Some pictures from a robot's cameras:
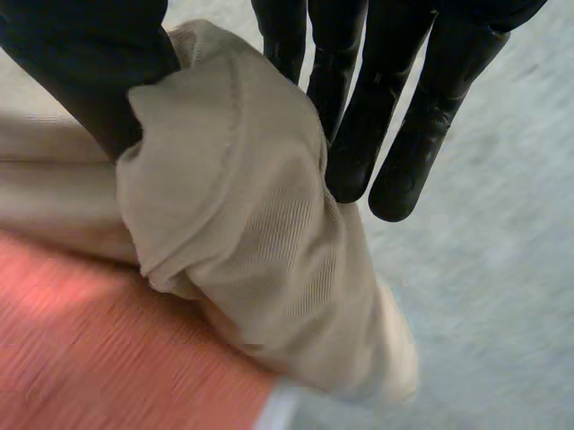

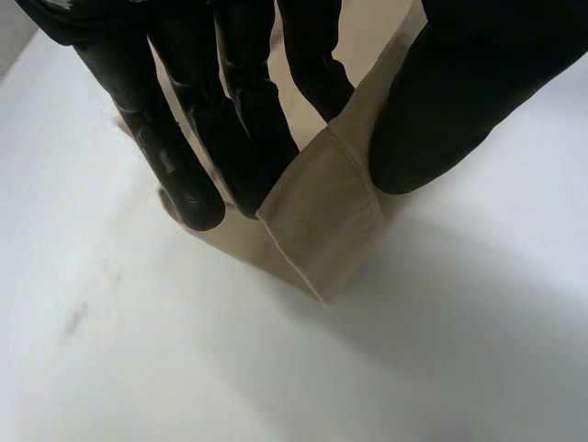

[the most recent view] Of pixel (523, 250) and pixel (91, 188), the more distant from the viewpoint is pixel (91, 188).
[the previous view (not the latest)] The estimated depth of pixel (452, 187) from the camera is 537 mm.
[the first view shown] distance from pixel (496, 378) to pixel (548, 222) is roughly 258 mm
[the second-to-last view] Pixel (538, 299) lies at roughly 527 mm from the camera.
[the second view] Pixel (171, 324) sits 229 mm from the camera.
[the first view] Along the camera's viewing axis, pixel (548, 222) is 512 mm out.
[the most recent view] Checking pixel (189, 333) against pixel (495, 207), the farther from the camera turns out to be pixel (189, 333).
